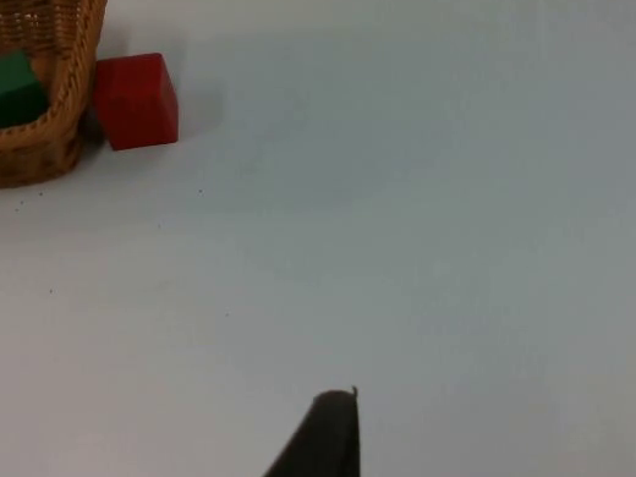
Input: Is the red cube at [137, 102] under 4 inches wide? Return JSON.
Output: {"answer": true}
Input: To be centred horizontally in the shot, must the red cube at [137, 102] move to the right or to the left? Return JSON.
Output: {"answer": "right"}
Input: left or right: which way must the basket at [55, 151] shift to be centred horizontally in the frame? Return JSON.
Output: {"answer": "right"}
